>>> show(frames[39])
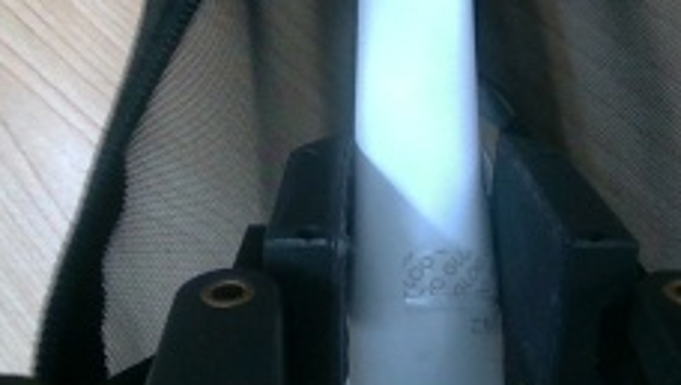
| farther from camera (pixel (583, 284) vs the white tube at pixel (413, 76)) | The white tube at pixel (413, 76) |
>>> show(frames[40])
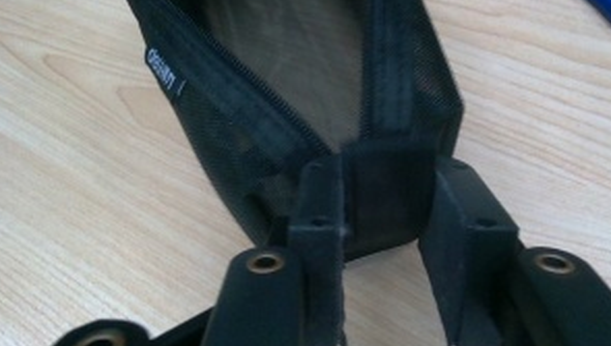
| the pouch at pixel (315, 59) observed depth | 21.9 cm |
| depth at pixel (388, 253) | 15.7 cm |
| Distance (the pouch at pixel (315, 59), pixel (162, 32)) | 11.0 cm |
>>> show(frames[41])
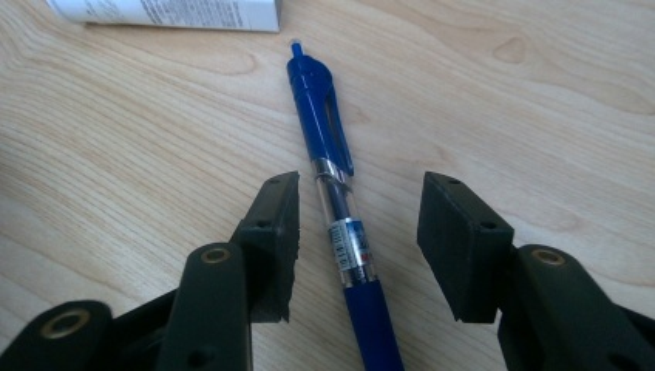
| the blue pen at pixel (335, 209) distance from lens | 11.0 cm |
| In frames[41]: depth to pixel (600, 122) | 12.7 cm |
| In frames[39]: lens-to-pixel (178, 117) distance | 15.9 cm |
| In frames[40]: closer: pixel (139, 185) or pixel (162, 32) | Pixel (162, 32) |
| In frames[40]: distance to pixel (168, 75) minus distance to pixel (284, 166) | 2.0 cm |
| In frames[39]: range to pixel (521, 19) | 14.8 cm |
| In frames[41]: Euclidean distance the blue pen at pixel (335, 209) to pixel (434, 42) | 8.6 cm |
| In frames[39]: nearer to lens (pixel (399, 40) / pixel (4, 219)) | Pixel (399, 40) |
